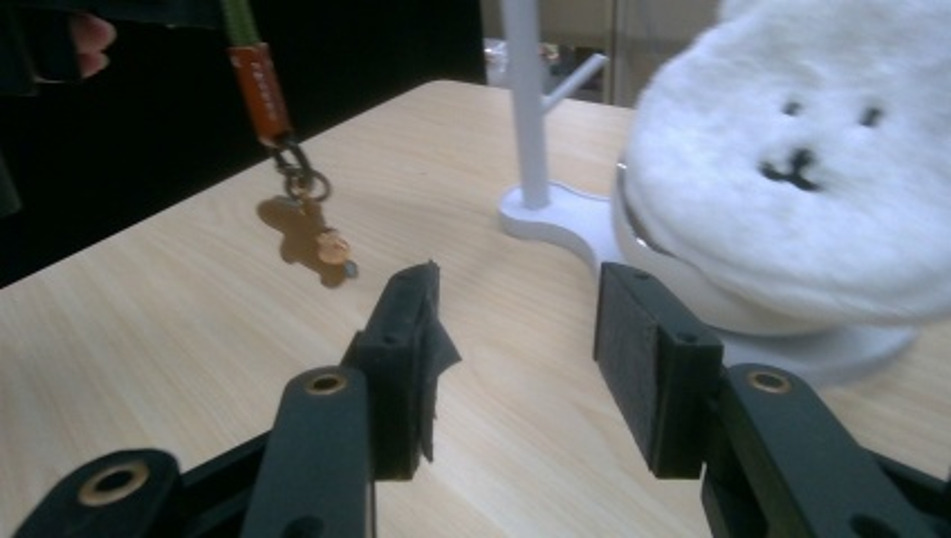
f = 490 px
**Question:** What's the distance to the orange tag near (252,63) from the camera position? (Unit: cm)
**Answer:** 18.2

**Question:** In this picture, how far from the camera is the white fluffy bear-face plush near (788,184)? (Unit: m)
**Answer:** 0.179

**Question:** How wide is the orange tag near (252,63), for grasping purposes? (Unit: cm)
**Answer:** 1.4

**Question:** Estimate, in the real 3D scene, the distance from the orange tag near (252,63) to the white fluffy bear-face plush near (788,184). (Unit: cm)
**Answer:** 20.5

